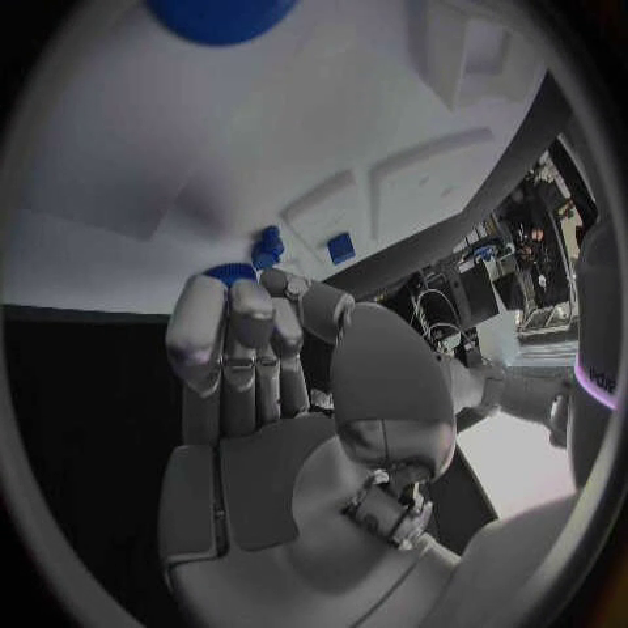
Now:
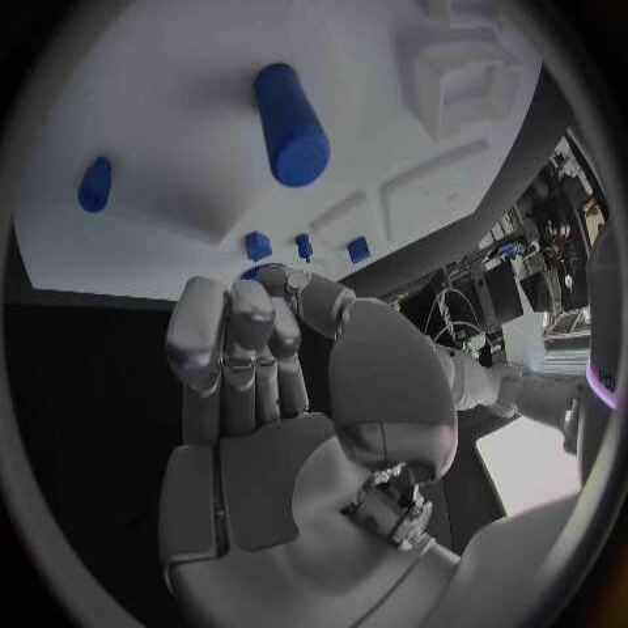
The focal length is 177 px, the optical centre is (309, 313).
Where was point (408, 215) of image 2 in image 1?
[399, 209]
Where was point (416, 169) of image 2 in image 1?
[414, 152]
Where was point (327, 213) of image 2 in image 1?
[304, 200]
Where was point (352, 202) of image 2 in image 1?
[336, 185]
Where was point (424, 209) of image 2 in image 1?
[416, 204]
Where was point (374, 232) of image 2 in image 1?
[360, 227]
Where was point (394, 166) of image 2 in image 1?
[389, 145]
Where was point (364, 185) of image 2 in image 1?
[352, 164]
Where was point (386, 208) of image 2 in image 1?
[375, 198]
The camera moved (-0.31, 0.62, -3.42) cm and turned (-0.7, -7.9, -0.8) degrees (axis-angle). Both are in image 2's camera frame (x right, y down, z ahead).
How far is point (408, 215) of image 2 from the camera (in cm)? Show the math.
Same point in image 1: (399, 209)
Lens distortion: too large to triangulate
Estimated depth ~ 16.9 cm
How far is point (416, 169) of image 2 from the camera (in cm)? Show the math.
Same point in image 1: (414, 152)
Lens distortion: too large to triangulate
Estimated depth ~ 11.3 cm
